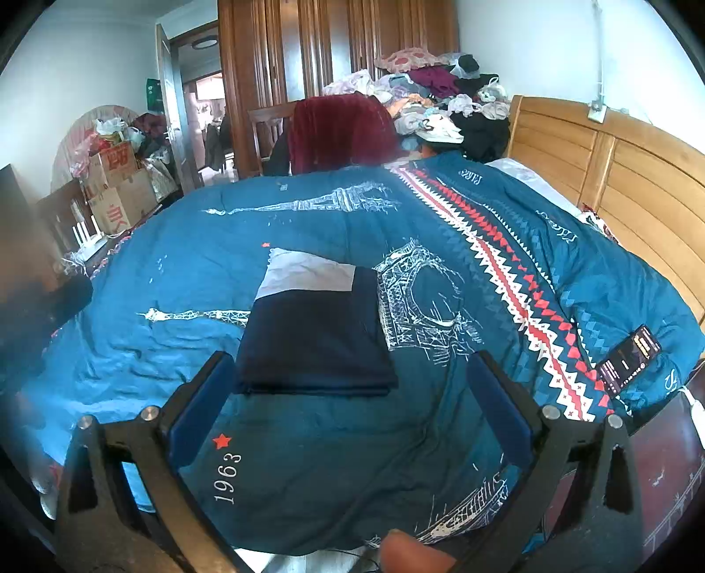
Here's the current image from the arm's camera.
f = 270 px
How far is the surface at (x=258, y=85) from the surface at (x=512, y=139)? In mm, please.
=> approximately 1872 millimeters
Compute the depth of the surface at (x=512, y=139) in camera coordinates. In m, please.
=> approximately 1.155 meters
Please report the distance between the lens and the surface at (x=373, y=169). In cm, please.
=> approximately 133.9 centimeters
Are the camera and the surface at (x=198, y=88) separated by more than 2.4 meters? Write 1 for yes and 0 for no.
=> 1
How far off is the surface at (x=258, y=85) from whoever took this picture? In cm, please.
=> approximately 164.9 centimeters
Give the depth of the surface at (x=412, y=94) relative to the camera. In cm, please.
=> approximately 140.7 centimeters
